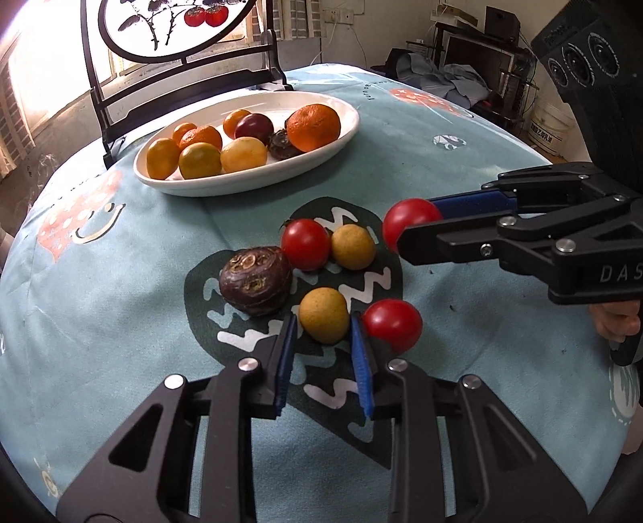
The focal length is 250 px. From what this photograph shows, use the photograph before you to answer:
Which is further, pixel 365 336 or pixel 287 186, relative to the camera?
pixel 287 186

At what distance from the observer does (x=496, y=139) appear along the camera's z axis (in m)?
0.289

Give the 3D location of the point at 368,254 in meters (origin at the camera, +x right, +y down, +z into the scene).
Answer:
(0.027, 0.000, 0.139)

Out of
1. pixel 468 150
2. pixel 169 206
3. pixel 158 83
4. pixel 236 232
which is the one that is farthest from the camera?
pixel 158 83

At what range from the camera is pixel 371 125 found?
0.279 m

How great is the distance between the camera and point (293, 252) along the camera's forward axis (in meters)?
0.137

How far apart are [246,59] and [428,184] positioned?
1.058 m

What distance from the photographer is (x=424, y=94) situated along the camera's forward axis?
0.399 meters

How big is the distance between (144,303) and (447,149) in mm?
328

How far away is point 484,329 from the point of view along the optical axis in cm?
12.3

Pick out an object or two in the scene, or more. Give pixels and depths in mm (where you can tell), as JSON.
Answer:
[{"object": "small yellow fruit", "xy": [323, 319], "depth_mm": 111}, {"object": "dark brown fruit", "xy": [256, 280], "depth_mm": 121}, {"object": "red tomato", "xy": [393, 325], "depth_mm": 102}, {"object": "round painted screen", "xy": [185, 48]}, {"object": "white plate", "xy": [249, 186], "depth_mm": 174}]

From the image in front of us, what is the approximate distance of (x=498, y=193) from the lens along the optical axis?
0.100 meters

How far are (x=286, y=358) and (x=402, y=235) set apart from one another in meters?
0.069

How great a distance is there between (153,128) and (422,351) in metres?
0.512

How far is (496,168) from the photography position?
22.6 cm

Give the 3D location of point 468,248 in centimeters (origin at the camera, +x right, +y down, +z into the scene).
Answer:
(5.6, -0.2, 8.2)

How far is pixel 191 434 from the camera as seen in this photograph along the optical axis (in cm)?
5.2

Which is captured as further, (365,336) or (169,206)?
(169,206)
